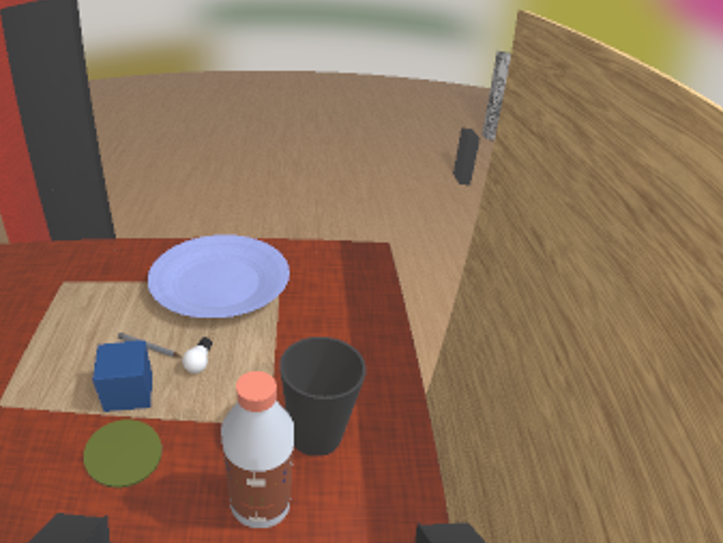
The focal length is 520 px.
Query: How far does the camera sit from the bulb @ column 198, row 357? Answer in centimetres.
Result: Looks like 58.4 cm.
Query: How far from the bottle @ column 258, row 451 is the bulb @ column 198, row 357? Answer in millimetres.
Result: Roughly 242 mm.
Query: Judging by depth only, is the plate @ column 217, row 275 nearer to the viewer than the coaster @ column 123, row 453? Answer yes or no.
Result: No.
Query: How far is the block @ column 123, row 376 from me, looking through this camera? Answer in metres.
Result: I'd say 0.506 m.
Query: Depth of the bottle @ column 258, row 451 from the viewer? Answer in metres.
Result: Roughly 0.374 m.
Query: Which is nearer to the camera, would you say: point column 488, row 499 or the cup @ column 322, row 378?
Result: The closer one is the cup @ column 322, row 378.
